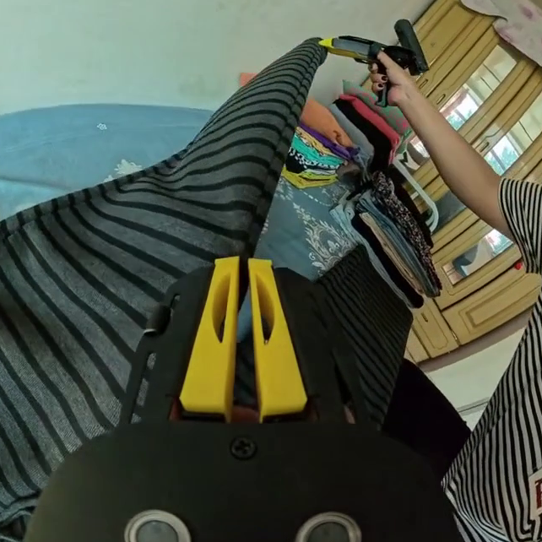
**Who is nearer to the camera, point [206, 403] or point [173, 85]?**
Going with point [206, 403].

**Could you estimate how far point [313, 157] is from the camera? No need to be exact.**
Roughly 73 cm from the viewpoint.

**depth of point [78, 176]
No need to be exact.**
Depth: 32 cm.

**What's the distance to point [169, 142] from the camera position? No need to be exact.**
The camera is 52 cm from point [169, 142].

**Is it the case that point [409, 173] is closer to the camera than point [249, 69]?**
no

